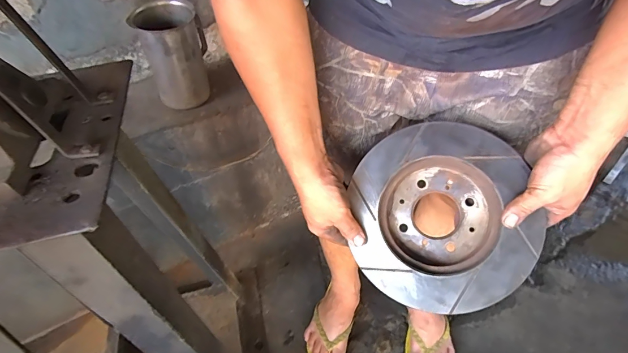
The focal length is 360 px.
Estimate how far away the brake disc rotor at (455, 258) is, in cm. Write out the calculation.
Endpoints: (354, 216), (547, 216)
Real span ≈ 27.2 cm
Span in pixels = 547 - 354 = 193 px
Distance = focal length · real span / span in pixels = 360 · 27.2 / 193 = 50.7 cm
